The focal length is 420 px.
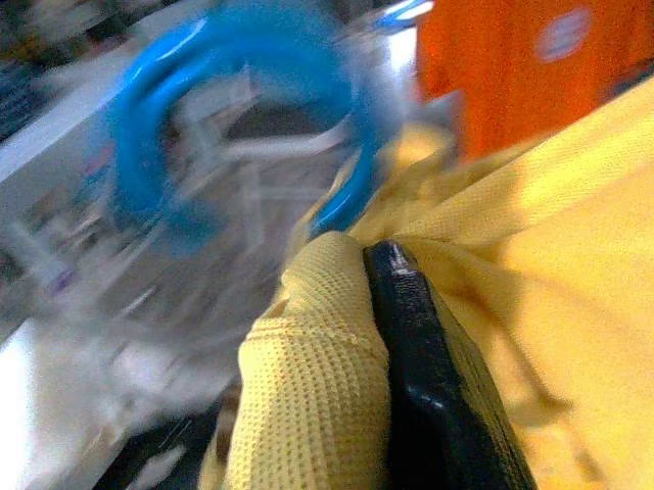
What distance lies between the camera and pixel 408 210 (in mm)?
105

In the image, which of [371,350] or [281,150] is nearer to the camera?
[371,350]

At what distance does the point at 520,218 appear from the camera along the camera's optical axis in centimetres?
9.9

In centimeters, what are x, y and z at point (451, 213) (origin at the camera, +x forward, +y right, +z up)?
(10.2, 3.1, 0.6)

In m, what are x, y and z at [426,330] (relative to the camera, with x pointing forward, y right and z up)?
(0.064, 0.015, -0.014)

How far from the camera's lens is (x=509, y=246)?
0.100 m

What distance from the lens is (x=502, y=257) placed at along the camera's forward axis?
10.1 centimetres

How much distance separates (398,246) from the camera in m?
0.082

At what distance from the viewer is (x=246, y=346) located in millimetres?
67

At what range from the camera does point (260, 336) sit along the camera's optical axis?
0.065m

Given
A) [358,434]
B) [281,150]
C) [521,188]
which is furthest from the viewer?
[281,150]

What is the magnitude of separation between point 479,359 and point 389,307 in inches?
0.62

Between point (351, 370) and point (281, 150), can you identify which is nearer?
point (351, 370)

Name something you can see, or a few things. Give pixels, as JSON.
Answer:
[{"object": "blue hanger", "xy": [220, 124]}]

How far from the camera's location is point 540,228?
99 mm
